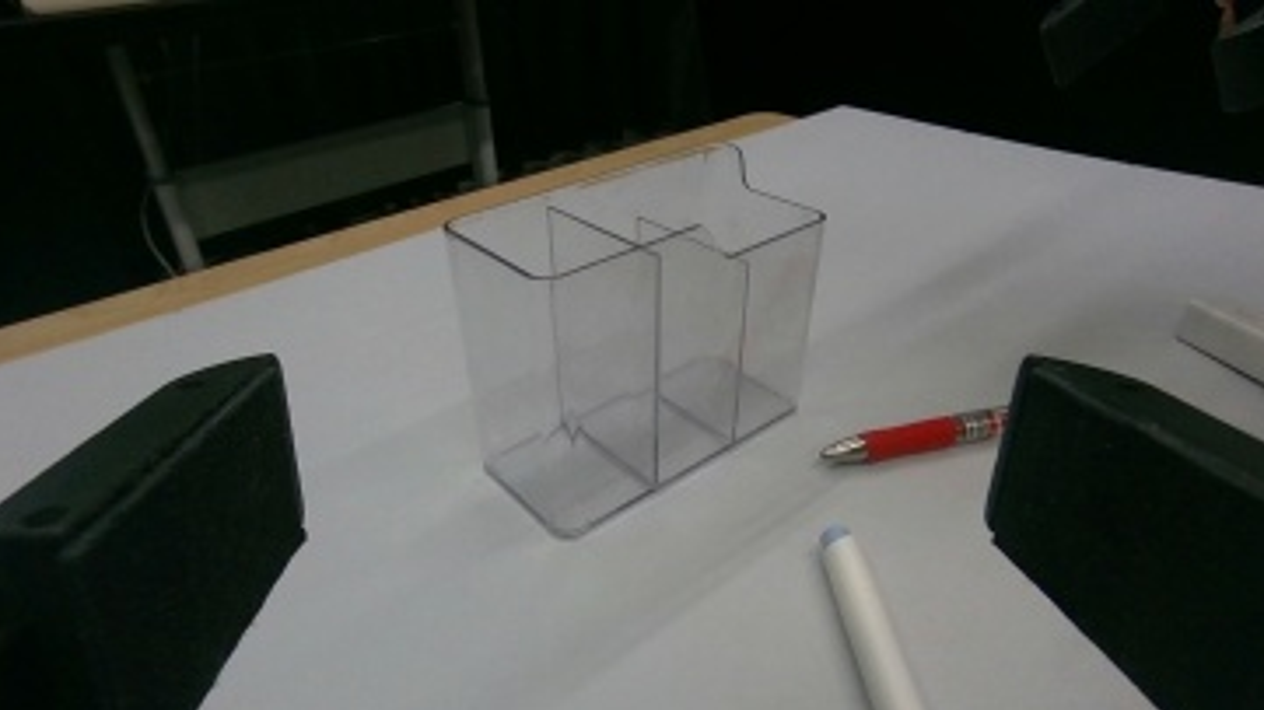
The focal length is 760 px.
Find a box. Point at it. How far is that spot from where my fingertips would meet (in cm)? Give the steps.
Where the fingertips would meet: pixel (656, 433), depth ≈ 11.2 cm
Box: pixel (635, 330), depth ≈ 24.3 cm
Forward = object depth - fingertip depth = 24.3 - 11.2 = 13.1 cm
Right of the fingertips ≈ 0.5 cm
Down from the fingertips ≈ -3.1 cm
Total distance = √(forward² + right² + down²) = √(13.1² + 0.5² + (-3.1)²) = 13.5 cm
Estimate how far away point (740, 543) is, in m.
0.269
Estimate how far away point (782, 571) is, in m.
0.258
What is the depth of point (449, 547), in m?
0.277
